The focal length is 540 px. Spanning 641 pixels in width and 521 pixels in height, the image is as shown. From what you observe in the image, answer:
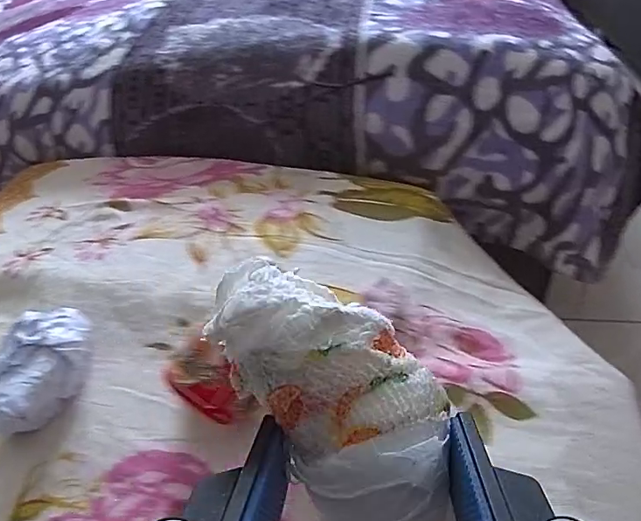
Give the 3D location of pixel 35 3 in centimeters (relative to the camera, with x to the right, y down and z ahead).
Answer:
(-65.3, -58.8, 99.7)

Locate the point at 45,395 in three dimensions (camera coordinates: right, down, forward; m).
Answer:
(-0.164, 0.076, 0.282)

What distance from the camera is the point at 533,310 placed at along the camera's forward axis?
37.2cm

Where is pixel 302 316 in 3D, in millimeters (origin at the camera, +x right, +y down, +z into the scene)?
(-4, 11, 105)

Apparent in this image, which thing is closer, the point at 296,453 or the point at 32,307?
the point at 296,453

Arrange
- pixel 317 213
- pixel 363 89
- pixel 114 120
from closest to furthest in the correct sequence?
1. pixel 317 213
2. pixel 363 89
3. pixel 114 120

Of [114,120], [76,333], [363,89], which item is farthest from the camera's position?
[114,120]

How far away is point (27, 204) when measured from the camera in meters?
0.482

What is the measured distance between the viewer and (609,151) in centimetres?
45.8

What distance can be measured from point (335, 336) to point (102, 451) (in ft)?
0.780

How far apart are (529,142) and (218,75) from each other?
0.304 meters

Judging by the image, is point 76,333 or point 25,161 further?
point 25,161

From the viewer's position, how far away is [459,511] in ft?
0.303

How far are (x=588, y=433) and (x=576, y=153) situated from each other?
28.2cm

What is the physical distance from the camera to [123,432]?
29.0cm

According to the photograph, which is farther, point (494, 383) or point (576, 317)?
point (576, 317)

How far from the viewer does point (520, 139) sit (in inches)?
18.46

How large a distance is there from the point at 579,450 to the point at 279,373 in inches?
9.06

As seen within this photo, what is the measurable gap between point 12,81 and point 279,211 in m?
0.407

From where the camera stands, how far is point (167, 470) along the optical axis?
270mm

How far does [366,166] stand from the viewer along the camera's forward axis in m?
0.512

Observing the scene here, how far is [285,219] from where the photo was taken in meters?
0.421

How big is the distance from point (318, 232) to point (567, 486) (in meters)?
0.252
